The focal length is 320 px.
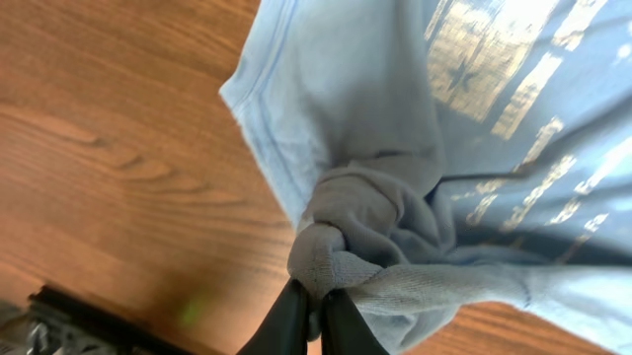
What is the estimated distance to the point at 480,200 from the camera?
8.26 inches

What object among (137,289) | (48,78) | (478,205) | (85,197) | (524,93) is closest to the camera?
(524,93)

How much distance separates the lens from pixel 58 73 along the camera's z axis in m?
0.248

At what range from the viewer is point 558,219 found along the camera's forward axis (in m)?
0.204

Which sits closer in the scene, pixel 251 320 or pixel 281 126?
pixel 281 126

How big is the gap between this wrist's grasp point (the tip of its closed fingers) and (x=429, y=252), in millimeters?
136

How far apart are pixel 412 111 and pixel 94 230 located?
304 millimetres

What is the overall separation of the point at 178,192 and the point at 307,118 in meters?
0.130

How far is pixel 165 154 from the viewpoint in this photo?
254 mm

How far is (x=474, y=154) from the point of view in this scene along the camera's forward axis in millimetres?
204

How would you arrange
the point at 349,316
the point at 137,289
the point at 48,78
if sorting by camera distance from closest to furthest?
the point at 349,316 → the point at 48,78 → the point at 137,289

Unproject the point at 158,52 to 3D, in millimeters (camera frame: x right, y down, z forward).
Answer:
(-112, -89, 224)

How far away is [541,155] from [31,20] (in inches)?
14.46

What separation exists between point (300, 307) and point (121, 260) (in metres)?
0.303

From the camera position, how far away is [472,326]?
0.828ft

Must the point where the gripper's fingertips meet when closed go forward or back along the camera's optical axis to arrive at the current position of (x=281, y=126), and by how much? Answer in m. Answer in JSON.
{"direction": "forward", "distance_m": 0.127}

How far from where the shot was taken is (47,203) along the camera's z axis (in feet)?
0.995

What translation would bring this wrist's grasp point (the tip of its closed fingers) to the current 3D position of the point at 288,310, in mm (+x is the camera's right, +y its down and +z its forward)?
(-5, -5, -25)

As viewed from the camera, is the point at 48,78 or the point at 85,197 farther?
the point at 85,197

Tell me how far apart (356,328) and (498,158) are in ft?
0.592

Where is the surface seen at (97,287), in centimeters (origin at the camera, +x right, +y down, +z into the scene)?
(-23.1, 11.5, 33.3)

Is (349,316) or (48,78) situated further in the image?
(48,78)

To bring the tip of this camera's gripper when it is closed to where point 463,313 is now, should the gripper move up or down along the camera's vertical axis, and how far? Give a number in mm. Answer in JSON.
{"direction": "down", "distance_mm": 72}

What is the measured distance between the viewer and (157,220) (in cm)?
28.1

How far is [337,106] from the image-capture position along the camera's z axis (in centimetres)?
21.1

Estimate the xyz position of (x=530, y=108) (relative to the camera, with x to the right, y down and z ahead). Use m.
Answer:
(0.127, -0.041, 0.190)

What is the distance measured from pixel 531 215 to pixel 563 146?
4.7 cm
